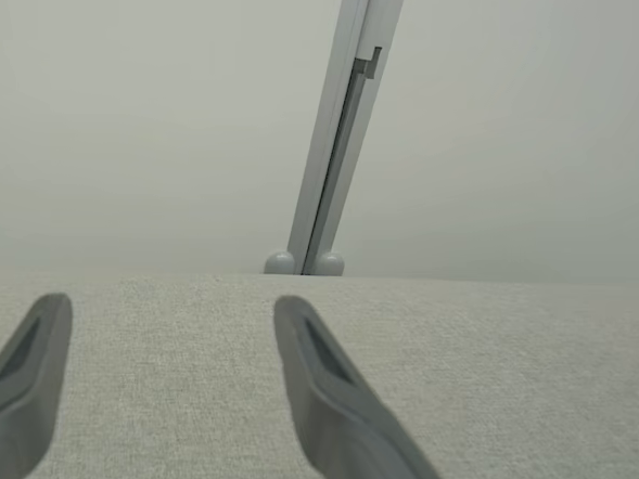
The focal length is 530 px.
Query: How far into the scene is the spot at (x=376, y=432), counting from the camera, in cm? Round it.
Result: 8 centimeters.
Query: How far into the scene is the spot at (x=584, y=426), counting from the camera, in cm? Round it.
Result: 30 centimeters.
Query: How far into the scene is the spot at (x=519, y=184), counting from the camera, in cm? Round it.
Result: 78 centimeters.
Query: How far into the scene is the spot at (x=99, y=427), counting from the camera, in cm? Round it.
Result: 22 centimeters.
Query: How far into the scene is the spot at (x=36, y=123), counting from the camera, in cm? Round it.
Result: 54 centimeters.
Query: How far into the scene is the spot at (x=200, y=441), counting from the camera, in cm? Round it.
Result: 23 centimeters.
